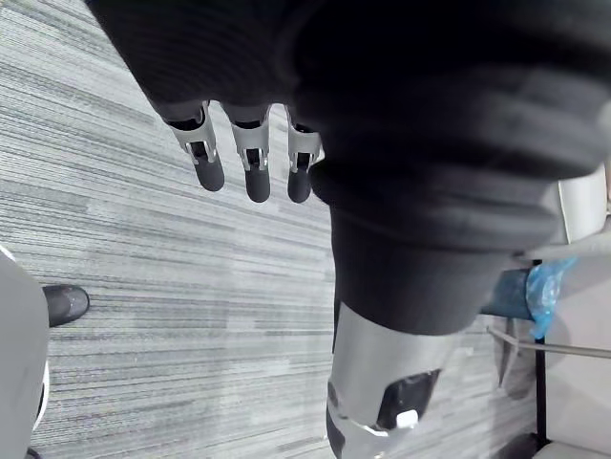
Please tell me the depth of the point at (228,375) as seen from the camera.
[A] 62.7 centimeters
[B] 28.6 centimeters
[C] 13.1 centimeters
[D] 6.0 centimeters
[A] 62.7 centimeters
Range to the point at (463,277)?
[A] 6.3 centimeters
[B] 12.7 centimeters
[A] 6.3 centimeters
between the point at (55,363) and the point at (249,69) which is further from camera
[A] the point at (55,363)
[B] the point at (249,69)
[A] the point at (55,363)
